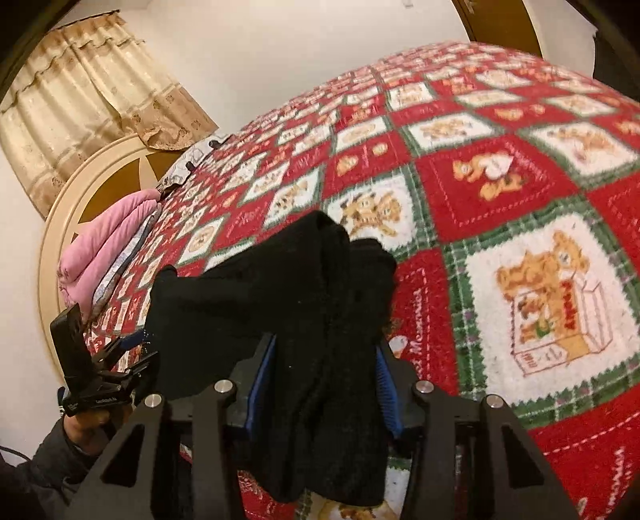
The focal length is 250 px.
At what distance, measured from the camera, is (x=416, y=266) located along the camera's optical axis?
0.12 m

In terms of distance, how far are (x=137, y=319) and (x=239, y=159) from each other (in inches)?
18.50

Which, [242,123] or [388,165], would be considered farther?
[242,123]

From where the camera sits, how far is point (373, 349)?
4.06 inches

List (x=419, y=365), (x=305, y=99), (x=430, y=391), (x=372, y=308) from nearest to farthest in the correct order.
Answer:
(x=430, y=391) < (x=419, y=365) < (x=372, y=308) < (x=305, y=99)

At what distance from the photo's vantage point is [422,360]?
9.3 centimetres

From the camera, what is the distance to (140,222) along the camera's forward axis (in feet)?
2.46

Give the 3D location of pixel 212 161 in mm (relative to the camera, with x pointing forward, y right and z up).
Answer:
(933, -491, 507)

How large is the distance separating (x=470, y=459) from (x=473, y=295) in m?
0.07

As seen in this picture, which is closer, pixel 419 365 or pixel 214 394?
pixel 214 394

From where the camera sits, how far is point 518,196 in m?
0.10

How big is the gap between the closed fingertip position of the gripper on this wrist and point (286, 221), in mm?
155

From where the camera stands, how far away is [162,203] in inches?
39.06

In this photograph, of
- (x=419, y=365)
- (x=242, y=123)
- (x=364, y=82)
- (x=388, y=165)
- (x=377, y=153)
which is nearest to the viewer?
(x=419, y=365)

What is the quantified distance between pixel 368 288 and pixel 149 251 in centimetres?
63.8

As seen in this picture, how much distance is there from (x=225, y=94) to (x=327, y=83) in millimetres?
1353

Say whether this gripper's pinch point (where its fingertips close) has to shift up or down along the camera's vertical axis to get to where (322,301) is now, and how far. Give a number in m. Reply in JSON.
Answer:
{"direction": "up", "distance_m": 0.024}

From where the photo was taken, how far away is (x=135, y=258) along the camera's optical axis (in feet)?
2.10

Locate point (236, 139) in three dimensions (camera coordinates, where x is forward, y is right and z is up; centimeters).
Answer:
(105.1, -43.5, 68.6)

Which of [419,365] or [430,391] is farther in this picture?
[419,365]

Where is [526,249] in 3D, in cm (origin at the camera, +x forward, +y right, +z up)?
(8.3, 9.3, 1.2)

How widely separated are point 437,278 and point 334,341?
0.06 metres

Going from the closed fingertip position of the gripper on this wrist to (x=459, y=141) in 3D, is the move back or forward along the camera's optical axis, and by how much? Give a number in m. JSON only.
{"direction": "forward", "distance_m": 0.033}

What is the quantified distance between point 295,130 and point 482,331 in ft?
1.98

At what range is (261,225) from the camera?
0.28 metres

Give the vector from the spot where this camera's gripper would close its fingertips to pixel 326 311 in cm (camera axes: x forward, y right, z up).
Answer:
(-1.5, 0.1, 2.0)

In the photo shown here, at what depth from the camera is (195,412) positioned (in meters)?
0.06
